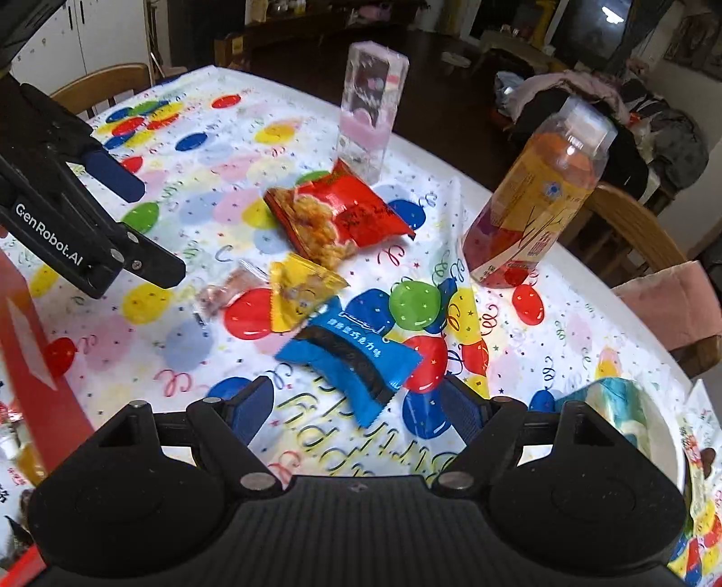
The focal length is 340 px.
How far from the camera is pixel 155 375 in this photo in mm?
218

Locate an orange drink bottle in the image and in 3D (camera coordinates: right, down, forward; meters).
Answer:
(537, 199), at (0.134, -0.076, 0.218)

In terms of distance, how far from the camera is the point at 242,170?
0.337m

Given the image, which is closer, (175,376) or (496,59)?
(175,376)

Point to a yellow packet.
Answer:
(300, 294)

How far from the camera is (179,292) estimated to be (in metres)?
0.255

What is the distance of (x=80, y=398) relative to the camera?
19.3cm

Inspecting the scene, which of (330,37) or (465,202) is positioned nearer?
(465,202)

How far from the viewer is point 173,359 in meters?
0.227

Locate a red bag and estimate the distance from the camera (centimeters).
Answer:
(336,217), 25.4 centimeters

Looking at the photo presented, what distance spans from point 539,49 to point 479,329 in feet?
13.276

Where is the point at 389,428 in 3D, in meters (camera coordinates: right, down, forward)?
(0.023, 0.091, 0.230)

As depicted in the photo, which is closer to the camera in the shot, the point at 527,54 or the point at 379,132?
the point at 379,132

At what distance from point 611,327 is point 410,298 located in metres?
0.257

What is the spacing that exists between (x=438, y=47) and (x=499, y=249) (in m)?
3.877

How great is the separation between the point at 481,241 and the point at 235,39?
2.342m

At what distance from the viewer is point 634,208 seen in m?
0.451

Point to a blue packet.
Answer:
[350,352]

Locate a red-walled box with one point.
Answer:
[41, 357]

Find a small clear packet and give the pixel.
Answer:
(224, 291)

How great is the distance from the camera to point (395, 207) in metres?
0.342

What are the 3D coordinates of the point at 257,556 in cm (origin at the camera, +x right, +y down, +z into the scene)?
(-1.4, 3.7, 3.7)

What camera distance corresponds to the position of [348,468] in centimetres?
21.1
